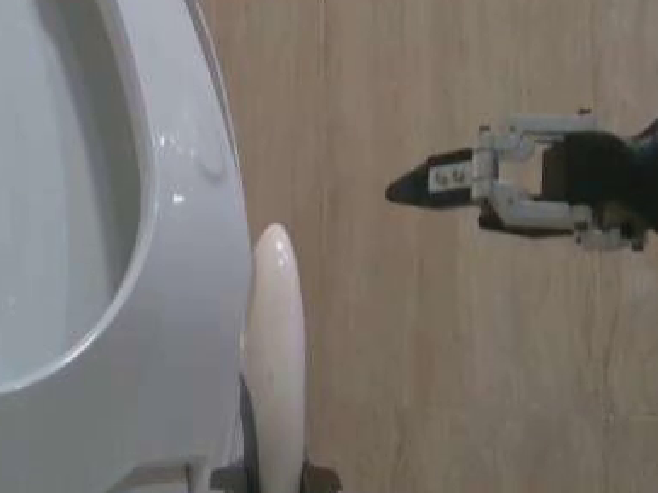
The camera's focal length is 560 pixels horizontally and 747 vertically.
dist point column 173, row 237 to point column 326, row 219? I need it in mm. Number only. Answer: 407
Given 300 mm, is point column 467, row 63 nearer the camera than that? (yes/no) Answer: no
What's the 3D distance point column 467, row 63 to point column 58, row 219? I need it in mm. Number only. Answer: 474
Say the depth of point column 58, row 219. I need it in mm. Number only. Answer: 354
With point column 200, row 145 as zero, what's the depth of point column 546, row 362? I need it in mm. Number only. Answer: 200
